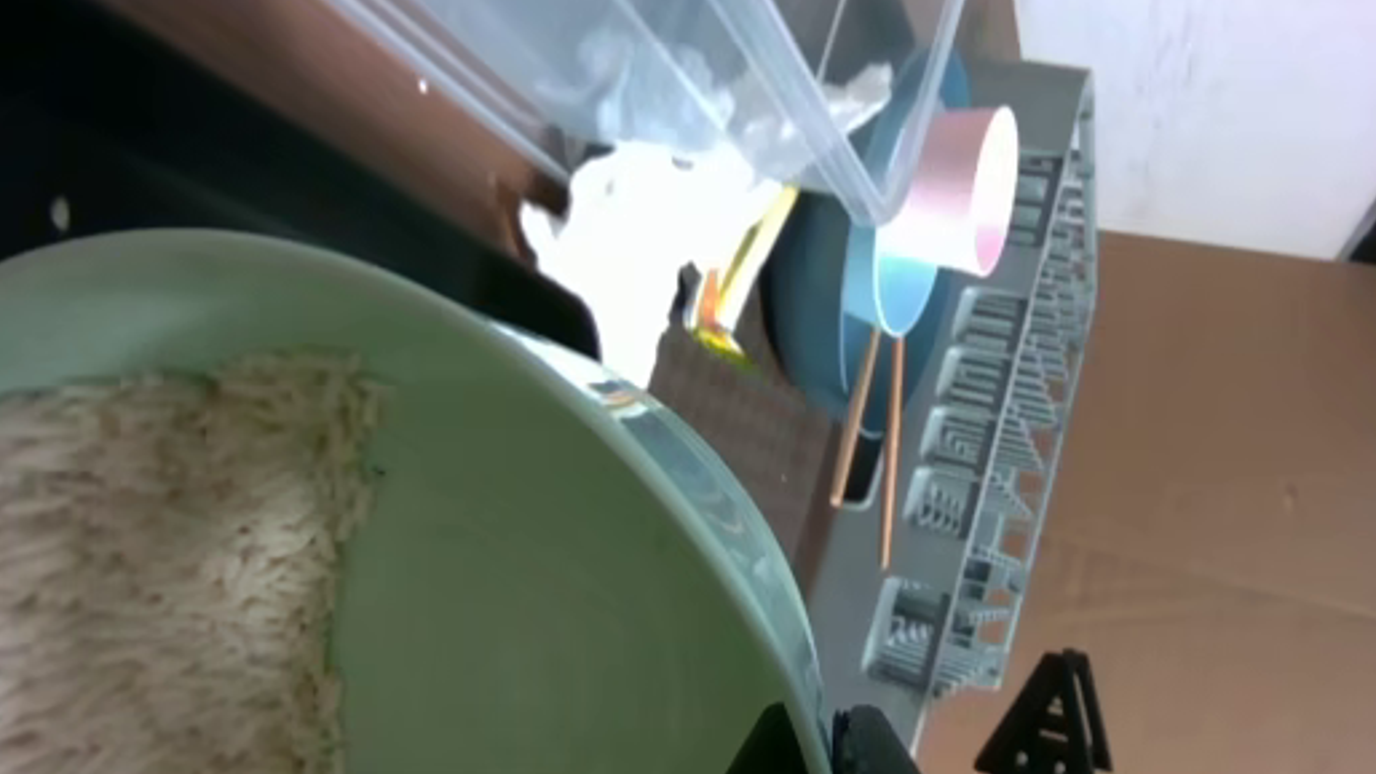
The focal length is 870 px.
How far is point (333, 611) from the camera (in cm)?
12.5
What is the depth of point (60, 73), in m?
0.138
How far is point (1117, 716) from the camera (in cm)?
106.1
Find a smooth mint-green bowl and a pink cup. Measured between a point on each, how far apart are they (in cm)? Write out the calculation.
Smooth mint-green bowl: at (571, 641), depth ≈ 11.9 cm
Pink cup: at (946, 228), depth ≈ 38.4 cm
Gap across the image ≈ 15.2 cm
Depth gap = 38.4 - 11.9 = 26.5 cm
Straight-line distance = sqrt(gap across the image^2 + depth gap^2) = sqrt(15.2^2 + 26.5^2) = 30.5 cm
